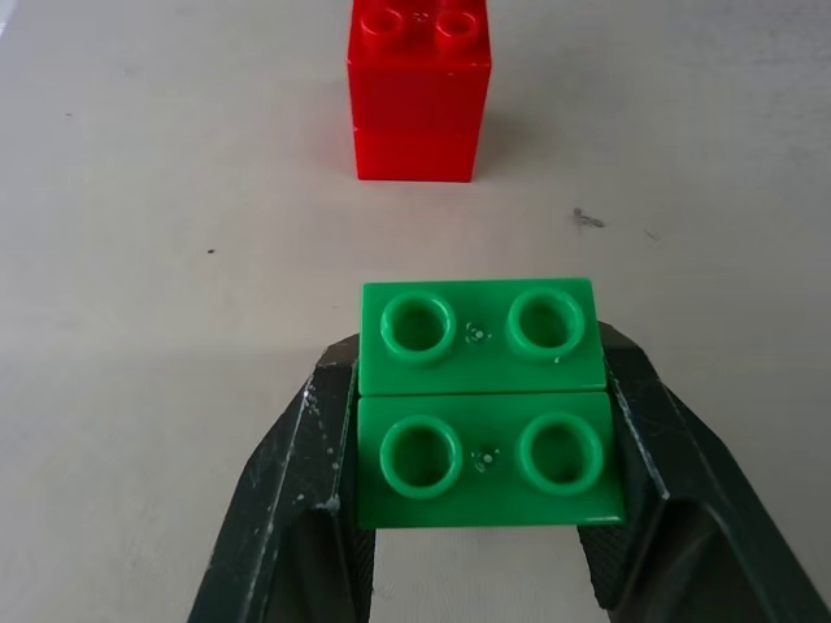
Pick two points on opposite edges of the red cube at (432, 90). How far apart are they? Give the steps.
Real size ~ 3.0 cm
Endpoints: (351, 90), (486, 90)
Apparent size = 486 - 351 = 135 px
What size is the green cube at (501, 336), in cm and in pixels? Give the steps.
Real size ~ 3.3 cm
Endpoints: (361, 340), (598, 334)
Apparent size = sqrt((598 - 361)**2 + (340 - 334)**2) = 237 px
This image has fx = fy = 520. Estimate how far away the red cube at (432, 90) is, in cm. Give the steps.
Depth = focal length * real size / apparent size = 520 * 3.0 / 135 = 11.6 cm
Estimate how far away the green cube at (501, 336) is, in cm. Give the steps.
Depth = focal length * real size / apparent size = 520 * 3.3 / 237 = 7.2 cm
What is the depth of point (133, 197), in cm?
13.7
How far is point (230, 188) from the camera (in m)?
0.138
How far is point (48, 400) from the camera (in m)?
0.116
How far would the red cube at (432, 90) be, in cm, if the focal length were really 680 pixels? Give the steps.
Depth = focal length * real size / apparent size = 680 * 3.0 / 135 = 15.1 cm
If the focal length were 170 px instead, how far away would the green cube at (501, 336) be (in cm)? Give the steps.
Depth = focal length * real size / apparent size = 170 * 3.3 / 237 = 2.4 cm
